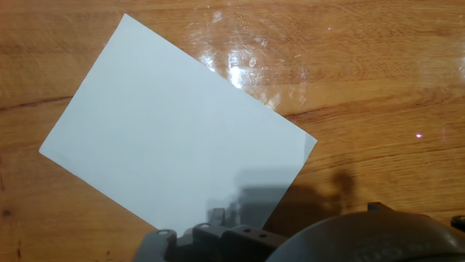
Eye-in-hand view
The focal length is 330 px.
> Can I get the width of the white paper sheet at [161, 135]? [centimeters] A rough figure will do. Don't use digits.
twenty-one centimetres
